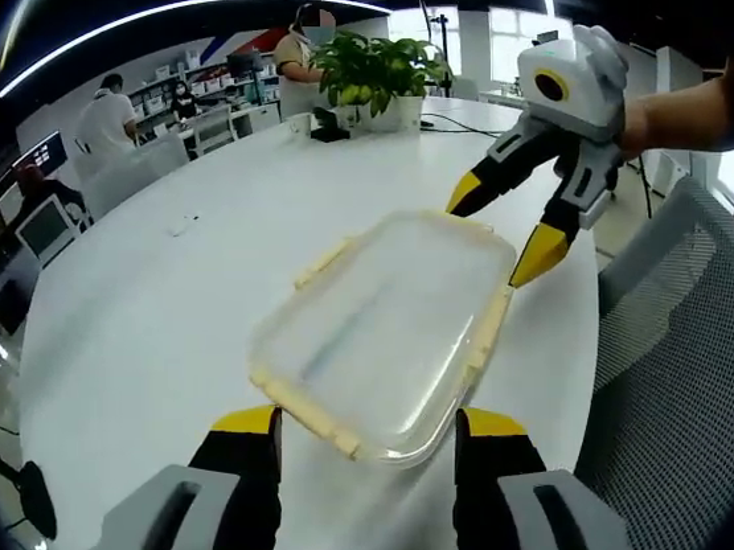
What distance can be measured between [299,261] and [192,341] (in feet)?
0.463

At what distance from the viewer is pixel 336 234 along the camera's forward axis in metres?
0.329

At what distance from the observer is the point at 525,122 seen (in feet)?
0.593

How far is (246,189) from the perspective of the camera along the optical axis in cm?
48.6

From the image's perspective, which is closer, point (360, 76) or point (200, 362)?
point (200, 362)

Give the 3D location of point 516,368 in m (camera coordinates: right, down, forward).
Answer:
(0.112, 0.069, 0.180)

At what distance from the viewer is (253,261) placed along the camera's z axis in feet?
1.002

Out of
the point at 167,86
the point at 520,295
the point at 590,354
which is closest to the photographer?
the point at 590,354

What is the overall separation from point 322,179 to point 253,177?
0.175 meters

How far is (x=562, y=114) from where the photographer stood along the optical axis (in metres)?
0.136

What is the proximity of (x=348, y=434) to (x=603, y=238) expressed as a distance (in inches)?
95.99

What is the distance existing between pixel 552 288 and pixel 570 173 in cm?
13.0

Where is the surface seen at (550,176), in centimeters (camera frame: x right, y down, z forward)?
(37.9, -20.6, 46.3)

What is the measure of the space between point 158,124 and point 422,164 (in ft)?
19.394

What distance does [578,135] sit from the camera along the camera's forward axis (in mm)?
141

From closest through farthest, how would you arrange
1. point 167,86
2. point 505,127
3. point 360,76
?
point 360,76, point 505,127, point 167,86

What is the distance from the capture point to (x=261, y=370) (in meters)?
0.121

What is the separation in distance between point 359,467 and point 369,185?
0.391m

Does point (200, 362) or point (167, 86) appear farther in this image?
point (167, 86)

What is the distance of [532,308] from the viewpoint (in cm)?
22.1

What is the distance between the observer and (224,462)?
0.200 ft

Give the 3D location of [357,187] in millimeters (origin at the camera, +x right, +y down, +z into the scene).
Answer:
(-15, -141, 434)

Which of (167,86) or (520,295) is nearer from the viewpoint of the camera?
(520,295)
